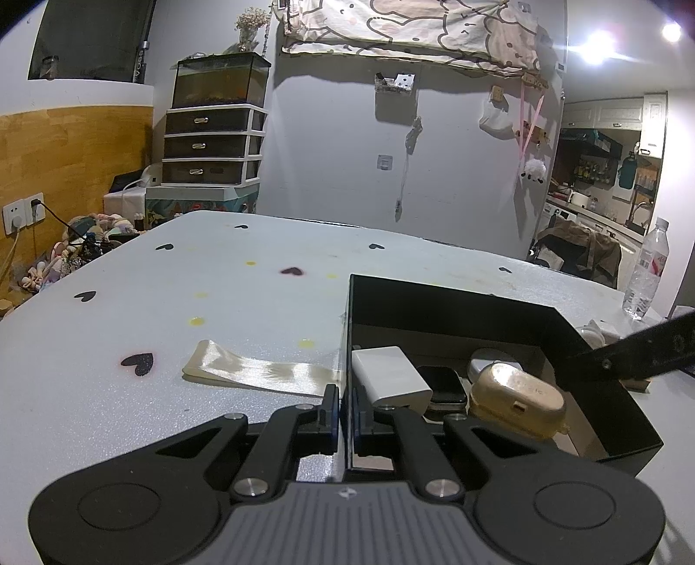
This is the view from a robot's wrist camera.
Q: Would point (163, 123) be farther from the viewpoint than the black open box seen at (456, 300)? Yes or no?
A: yes
Q: Which one is deeper in the image, point (581, 399) or point (476, 234)?
A: point (476, 234)
Q: closer one? point (396, 101) / the shiny ribbon strip
A: the shiny ribbon strip
Q: Is point (209, 296) less than 6.4 inches away from where the picture was taken? Yes or no?
A: no
